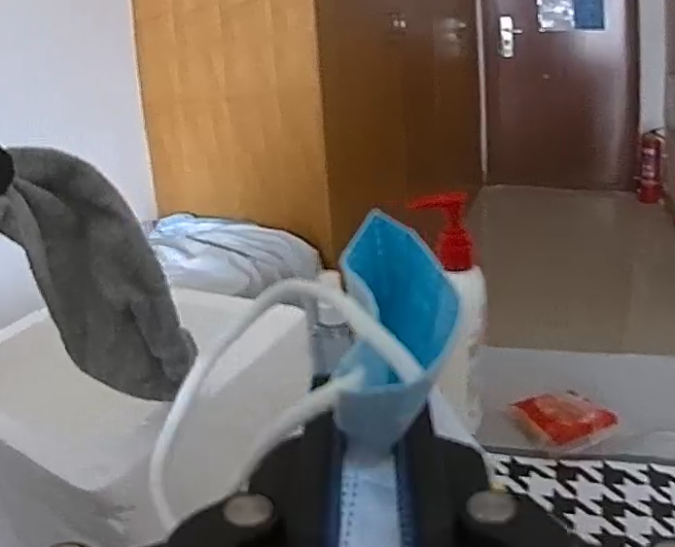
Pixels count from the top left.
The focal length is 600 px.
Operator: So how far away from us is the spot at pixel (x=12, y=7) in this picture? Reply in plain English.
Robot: It's 3.9 feet away.
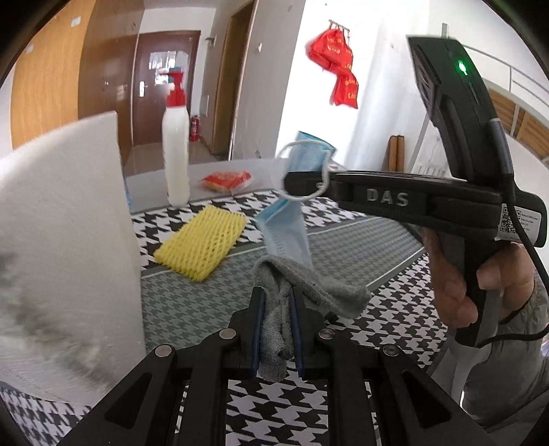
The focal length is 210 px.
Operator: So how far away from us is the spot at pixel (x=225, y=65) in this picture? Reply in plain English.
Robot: It's 6.0 feet away.
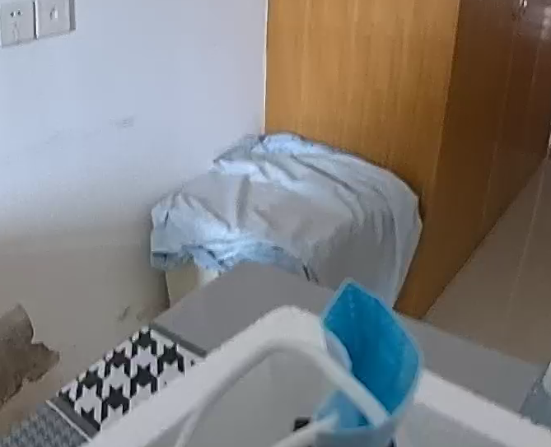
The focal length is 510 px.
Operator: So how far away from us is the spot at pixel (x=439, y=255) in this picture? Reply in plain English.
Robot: It's 5.3 feet away.
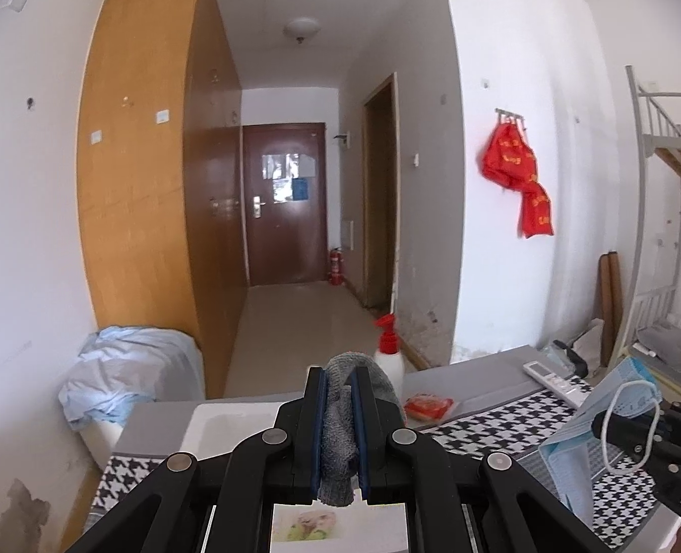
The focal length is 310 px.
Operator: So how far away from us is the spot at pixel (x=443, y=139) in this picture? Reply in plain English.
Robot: It's 4.8 feet away.
